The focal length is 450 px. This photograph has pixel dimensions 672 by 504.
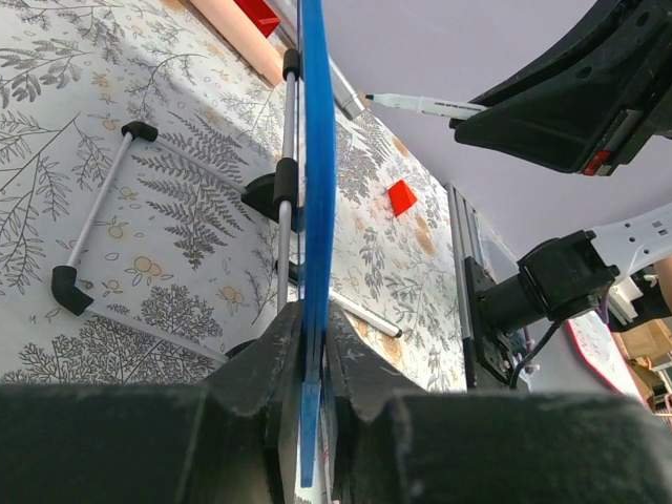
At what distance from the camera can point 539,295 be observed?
0.54 metres

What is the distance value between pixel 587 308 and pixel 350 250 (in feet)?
0.92

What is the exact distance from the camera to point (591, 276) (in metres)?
0.50

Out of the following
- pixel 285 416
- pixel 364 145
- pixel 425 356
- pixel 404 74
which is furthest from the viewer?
pixel 404 74

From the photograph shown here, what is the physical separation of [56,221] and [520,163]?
0.75m

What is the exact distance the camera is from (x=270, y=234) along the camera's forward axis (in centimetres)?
36.3

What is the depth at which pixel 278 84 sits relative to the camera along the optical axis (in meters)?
0.51

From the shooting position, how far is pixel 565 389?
0.69 m

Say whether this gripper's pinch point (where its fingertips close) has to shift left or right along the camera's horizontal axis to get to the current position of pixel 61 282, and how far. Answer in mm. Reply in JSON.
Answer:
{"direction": "left", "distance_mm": 126}

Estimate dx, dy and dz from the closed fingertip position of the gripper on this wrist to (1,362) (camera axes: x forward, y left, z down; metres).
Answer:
(0.031, 0.131, 0.026)

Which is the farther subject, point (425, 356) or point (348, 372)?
point (425, 356)

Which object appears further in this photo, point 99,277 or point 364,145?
point 364,145

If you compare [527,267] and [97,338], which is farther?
[527,267]

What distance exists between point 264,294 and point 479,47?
0.58 metres

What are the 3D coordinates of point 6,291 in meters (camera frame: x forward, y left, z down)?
(0.196, 0.149, 0.018)

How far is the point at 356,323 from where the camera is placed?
0.38m

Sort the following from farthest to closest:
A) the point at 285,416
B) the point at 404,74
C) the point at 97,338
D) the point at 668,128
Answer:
the point at 404,74
the point at 668,128
the point at 97,338
the point at 285,416

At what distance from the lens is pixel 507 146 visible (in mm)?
298

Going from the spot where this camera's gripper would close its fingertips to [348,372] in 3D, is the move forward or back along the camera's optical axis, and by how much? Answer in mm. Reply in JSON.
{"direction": "back", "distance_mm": 61}

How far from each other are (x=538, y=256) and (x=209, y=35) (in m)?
0.44

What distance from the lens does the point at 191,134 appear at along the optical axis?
14.07 inches

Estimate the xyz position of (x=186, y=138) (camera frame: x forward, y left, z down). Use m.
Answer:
(0.351, 0.118, -0.090)

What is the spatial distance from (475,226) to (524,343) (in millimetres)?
235

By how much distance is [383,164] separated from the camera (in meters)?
0.64

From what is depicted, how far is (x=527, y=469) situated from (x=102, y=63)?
0.38 meters

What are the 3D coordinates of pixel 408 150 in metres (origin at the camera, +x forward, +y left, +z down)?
(0.808, -0.128, -0.180)

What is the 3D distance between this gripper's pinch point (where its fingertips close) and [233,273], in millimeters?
171
